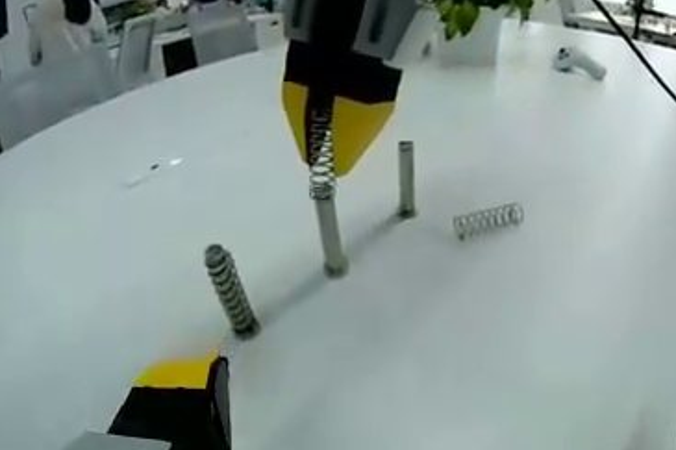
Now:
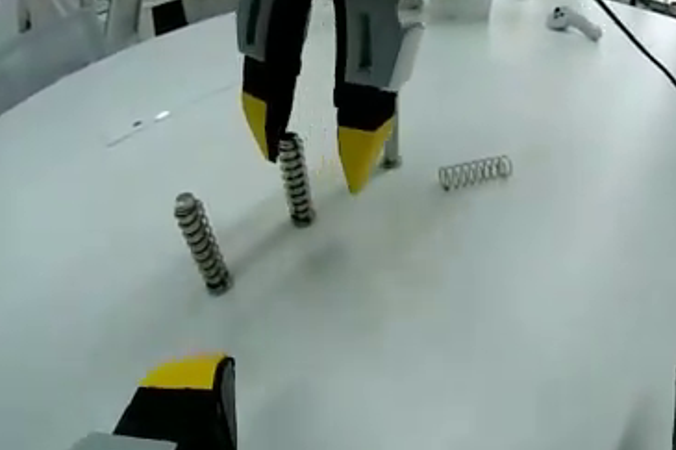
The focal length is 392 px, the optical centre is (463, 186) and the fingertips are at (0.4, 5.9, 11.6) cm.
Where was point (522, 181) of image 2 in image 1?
[533, 225]
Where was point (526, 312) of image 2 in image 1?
[538, 347]
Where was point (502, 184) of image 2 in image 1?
[514, 230]
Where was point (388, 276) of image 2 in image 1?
[406, 319]
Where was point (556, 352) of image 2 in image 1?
[565, 380]
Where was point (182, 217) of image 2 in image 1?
[211, 267]
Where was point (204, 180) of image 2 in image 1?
[231, 229]
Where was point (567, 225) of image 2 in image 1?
[576, 264]
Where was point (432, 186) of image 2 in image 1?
[448, 235]
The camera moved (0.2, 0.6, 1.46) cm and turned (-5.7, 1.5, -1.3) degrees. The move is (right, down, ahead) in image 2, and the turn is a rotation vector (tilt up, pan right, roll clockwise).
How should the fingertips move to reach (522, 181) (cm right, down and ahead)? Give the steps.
Match in image 1: (533, 225)
Lens distortion: small
Corrected for the turn = (533, 225) rotated by (5.7, -1.5, 1.3) degrees = (522, 187)
Disparity in y = 187 − 181 = 6 px, too small to triangulate
Estimated depth ≈ 28.4 cm
Right of the camera = (x − centre x) × depth ÷ focal length = (522 − 463) × 28.4 ÷ 392 = 4.3 cm
Down from the camera = (y − centre y) × depth ÷ focal length = (181 − 186) × 28.4 ÷ 392 = -0.4 cm
Offset = (right, down, depth) − fingertips = (4.3, -0.4, 28.4) − (0.4, 5.9, 11.6) = (3.9, -6.3, 16.8) cm
If I closed now, would that point be between the fingertips? no
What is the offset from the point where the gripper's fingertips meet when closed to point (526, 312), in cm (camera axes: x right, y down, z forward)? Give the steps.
Match in image 1: (538, 347)
Lens distortion: small
Corrected for the turn = (538, 347) rotated by (5.7, -1.5, 1.3) degrees = (522, 304)
Disparity in y = 304 − 312 = -8 px, too small to triangulate
Estimated depth ≈ 18.7 cm
Right of the camera ≈ 3.2 cm
Down from the camera ≈ 6.3 cm
Offset = (right, down, depth) − fingertips = (3.2, 6.3, 18.7) − (0.4, 5.9, 11.6) = (2.8, 0.4, 7.1) cm
If I closed now, would that point be between the fingertips? no
